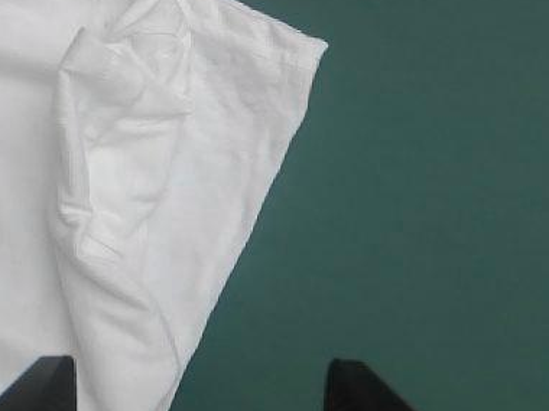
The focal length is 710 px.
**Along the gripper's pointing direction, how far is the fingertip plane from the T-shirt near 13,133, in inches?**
Around 8.9 in.

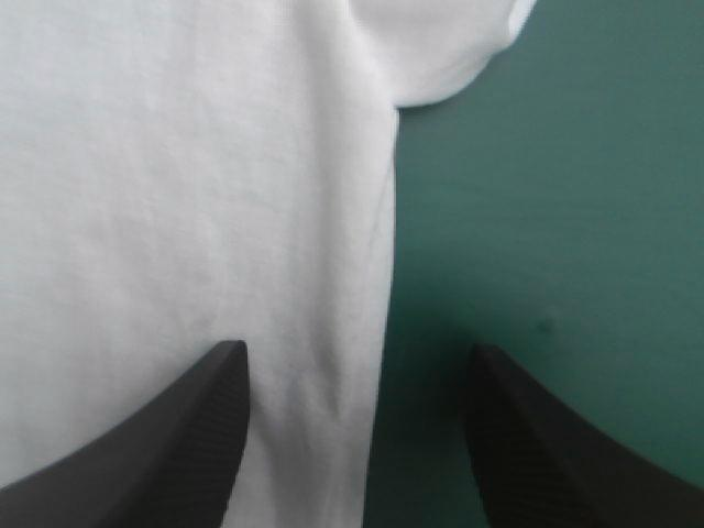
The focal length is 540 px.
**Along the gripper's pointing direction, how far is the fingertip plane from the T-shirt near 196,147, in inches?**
Around 0.4 in.

